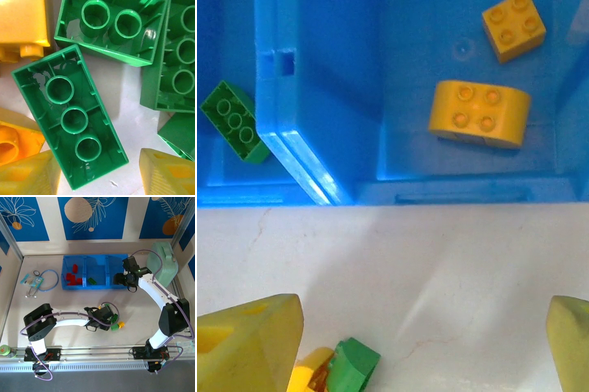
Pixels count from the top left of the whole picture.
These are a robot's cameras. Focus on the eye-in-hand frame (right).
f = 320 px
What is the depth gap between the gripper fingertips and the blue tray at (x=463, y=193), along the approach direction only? 10 centimeters
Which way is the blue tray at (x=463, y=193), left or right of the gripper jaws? right
